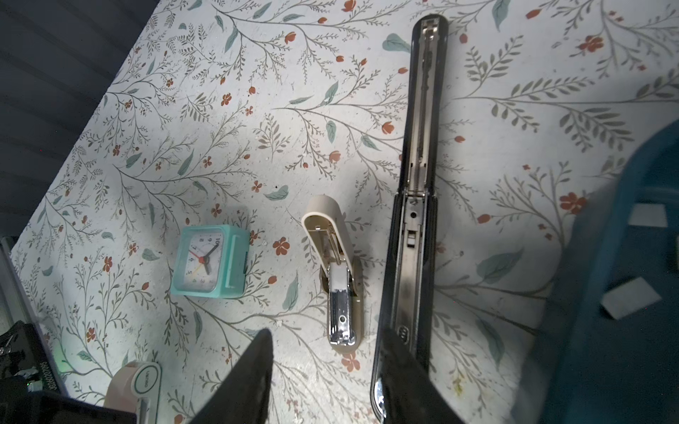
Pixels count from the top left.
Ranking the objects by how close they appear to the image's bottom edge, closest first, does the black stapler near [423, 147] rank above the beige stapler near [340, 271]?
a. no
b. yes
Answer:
a. no
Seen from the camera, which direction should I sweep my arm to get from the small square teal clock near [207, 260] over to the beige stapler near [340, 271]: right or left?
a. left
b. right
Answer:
b. right
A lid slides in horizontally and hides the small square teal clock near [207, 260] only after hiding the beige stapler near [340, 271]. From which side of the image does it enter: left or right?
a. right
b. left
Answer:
a. right
